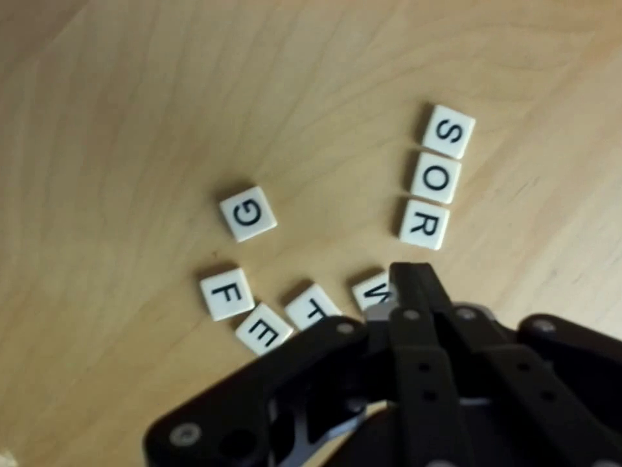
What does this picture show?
A black robotic gripper reaches over a light wooden surface with several white letter tiles scattered on it.
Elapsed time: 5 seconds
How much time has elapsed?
5 seconds
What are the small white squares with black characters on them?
Letter tiles
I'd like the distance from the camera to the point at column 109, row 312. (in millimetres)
205 mm
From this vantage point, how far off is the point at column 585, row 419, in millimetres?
78 mm
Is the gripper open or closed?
The gripper looks closed, with its black fingers together.
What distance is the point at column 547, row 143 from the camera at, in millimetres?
207 mm
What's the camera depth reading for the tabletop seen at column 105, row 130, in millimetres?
199 mm
